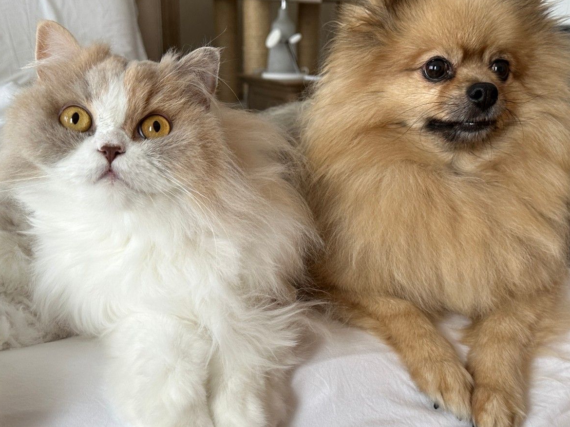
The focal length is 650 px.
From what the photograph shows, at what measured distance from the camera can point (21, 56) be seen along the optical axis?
234cm

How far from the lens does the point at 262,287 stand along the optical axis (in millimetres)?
1015

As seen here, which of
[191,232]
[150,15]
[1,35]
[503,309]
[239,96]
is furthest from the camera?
[239,96]

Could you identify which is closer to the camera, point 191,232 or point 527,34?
point 191,232

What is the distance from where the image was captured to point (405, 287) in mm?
1162

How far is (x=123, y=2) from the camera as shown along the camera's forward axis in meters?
2.61

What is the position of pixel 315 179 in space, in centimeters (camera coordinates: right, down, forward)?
(6, -6, 122)

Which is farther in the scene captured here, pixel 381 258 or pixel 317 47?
pixel 317 47

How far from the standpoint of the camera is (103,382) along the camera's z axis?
0.88 meters

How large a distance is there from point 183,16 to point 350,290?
320cm

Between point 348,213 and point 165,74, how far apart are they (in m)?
0.40

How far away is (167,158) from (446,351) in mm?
517

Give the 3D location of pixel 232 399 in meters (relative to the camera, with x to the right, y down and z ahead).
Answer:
(-0.07, 0.24, 0.82)

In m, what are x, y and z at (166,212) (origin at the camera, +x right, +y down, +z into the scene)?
(-0.17, 0.00, 0.94)

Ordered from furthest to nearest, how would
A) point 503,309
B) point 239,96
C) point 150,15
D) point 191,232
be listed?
point 239,96 > point 150,15 > point 503,309 > point 191,232

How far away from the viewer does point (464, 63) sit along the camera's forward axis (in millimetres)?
1182

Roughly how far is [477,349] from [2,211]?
85 centimetres

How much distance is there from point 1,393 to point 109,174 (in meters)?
0.31

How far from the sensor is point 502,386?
93 cm

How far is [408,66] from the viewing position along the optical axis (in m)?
1.21

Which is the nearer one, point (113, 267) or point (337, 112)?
point (113, 267)

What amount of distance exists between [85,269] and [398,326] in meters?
0.51

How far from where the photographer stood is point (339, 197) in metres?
1.18
